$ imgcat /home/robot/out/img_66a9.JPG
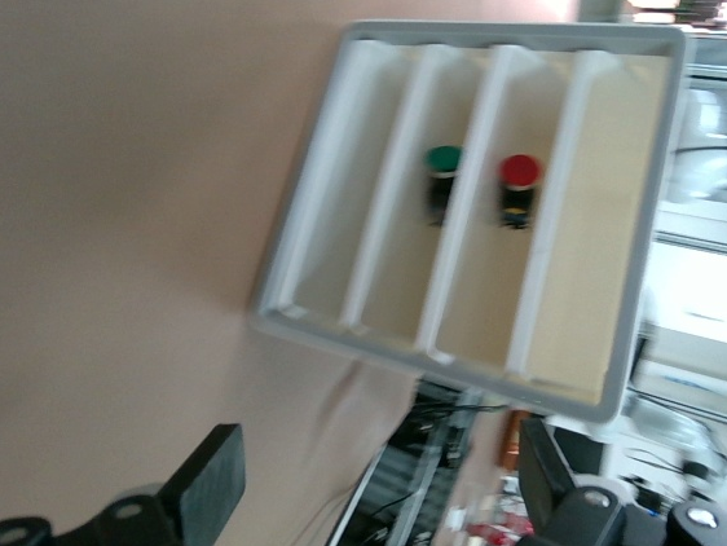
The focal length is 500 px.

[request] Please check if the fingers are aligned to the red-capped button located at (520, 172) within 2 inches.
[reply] nope
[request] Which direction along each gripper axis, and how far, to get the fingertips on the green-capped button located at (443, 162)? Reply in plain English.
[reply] 1.4 inches to the right, 4.4 inches up and 12.2 inches forward, gripper frame.
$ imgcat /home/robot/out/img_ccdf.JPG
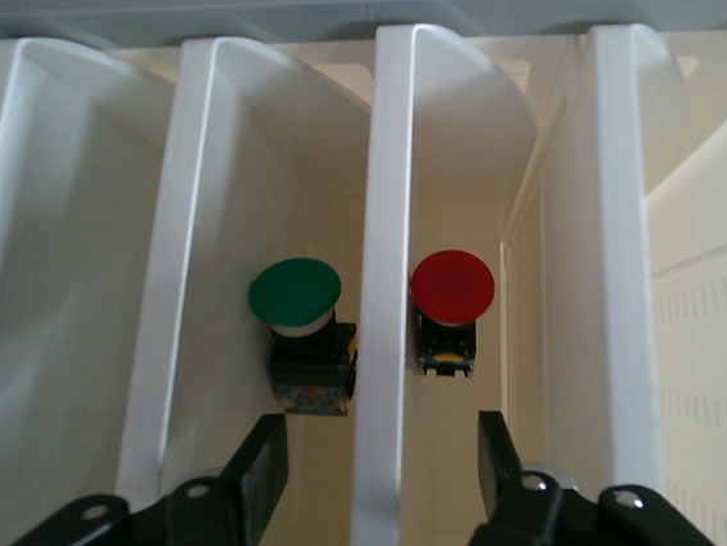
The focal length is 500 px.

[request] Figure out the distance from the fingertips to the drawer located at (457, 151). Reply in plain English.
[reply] My estimate: 5.1 inches.
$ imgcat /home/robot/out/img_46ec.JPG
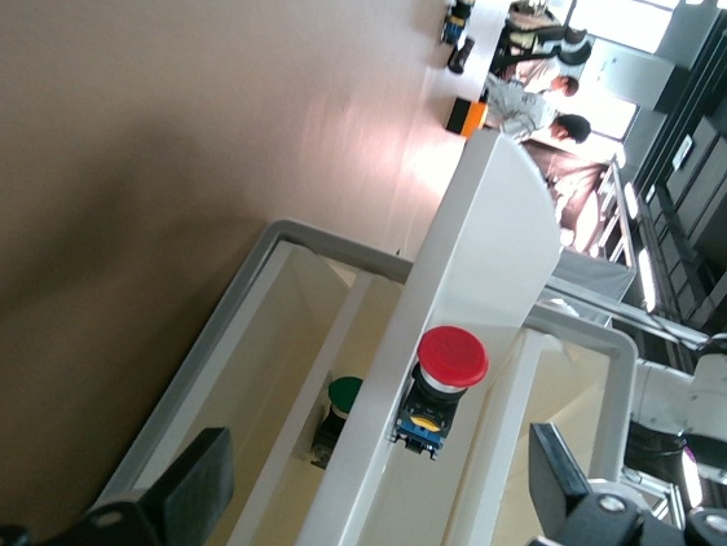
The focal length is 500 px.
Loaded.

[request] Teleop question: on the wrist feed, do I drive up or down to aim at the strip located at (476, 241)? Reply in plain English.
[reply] Up from the camera's view.
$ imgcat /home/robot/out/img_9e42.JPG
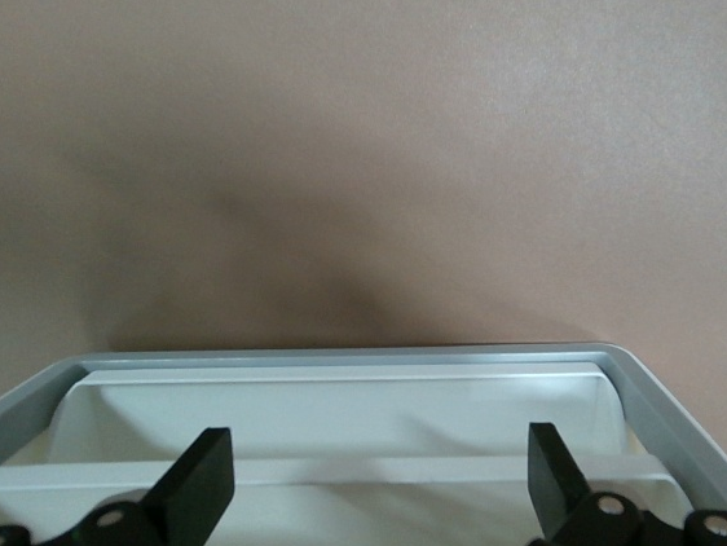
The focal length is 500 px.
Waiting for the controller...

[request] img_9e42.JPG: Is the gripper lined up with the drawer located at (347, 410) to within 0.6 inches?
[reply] nope
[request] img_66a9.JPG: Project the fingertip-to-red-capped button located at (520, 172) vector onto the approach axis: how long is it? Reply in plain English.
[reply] 12.2 inches from the fingertips.
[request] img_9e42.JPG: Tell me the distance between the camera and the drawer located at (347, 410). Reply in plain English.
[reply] It's about 9.3 inches away.
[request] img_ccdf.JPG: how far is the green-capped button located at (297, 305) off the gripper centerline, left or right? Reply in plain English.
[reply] That's 1.5 inches to the left.
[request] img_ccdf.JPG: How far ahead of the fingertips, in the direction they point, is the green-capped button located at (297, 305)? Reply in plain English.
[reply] 1.8 inches more.
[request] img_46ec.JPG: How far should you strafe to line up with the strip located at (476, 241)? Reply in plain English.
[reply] Around 1.7 inches to the right.
